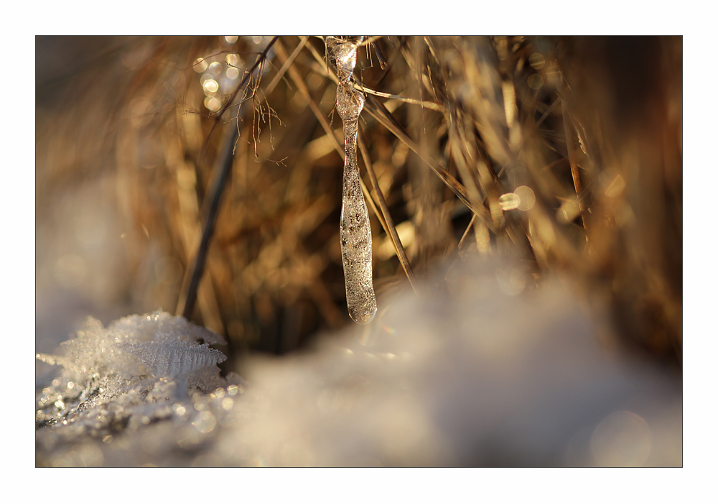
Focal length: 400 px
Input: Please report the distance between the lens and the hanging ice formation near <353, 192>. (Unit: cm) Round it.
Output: Approximately 10 centimetres.
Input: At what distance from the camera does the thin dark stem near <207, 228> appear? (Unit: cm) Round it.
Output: 11 centimetres.
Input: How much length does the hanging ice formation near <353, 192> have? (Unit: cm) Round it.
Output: 7 centimetres or so.
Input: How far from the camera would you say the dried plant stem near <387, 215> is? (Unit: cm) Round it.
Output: Approximately 10 centimetres.
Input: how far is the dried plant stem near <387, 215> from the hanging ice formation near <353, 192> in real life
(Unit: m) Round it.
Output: It comes to 0.01 metres.
